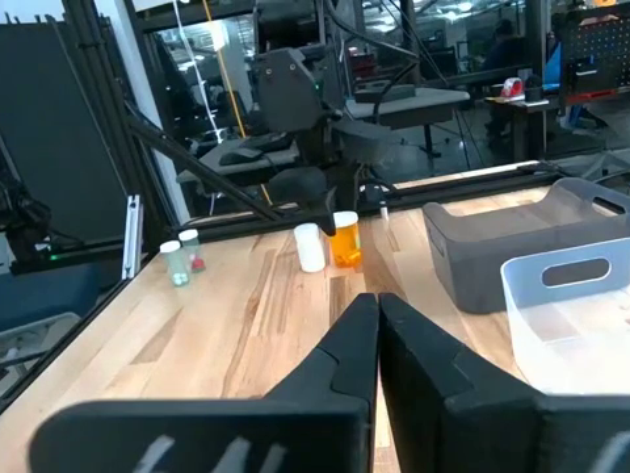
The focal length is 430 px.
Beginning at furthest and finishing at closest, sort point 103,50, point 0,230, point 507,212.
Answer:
point 0,230 → point 103,50 → point 507,212

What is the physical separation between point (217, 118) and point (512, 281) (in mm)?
3718

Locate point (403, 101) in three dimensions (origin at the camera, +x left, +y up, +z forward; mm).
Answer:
(-245, 370, 1153)

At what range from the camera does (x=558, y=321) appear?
14.98 inches

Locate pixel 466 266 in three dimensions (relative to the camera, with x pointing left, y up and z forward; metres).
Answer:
(-0.145, -0.028, 0.396)

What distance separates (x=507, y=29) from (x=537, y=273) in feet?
12.012

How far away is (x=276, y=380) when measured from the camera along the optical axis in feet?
1.266

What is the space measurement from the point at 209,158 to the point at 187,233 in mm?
712

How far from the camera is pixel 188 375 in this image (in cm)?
42.0

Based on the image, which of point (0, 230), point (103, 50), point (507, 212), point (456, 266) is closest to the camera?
point (456, 266)

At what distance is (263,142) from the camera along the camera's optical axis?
48.63 inches

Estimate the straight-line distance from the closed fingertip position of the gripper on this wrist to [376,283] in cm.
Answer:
41.8

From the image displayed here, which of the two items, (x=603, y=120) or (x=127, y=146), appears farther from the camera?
(x=603, y=120)

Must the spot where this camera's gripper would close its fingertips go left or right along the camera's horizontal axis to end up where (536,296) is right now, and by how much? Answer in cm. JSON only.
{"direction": "right", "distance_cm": 19.8}

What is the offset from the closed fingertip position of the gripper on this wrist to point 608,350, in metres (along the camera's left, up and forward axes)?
(-0.224, -0.075, 0.224)

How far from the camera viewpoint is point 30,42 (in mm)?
2905

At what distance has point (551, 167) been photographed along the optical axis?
0.759m

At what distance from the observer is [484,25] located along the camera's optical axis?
3.299m

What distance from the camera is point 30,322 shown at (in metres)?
1.457

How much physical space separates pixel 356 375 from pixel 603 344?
1.213 feet

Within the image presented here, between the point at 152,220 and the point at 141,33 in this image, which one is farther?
the point at 141,33

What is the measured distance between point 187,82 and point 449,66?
220.9cm

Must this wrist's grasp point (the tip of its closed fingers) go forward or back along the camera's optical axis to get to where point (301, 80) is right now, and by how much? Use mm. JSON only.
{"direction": "forward", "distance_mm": 307}

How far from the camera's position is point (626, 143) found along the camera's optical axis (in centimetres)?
269.7

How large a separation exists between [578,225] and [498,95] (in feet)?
9.021

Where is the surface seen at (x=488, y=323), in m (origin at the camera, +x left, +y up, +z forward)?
(-0.168, -0.084, 0.399)

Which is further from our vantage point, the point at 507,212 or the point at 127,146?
the point at 127,146
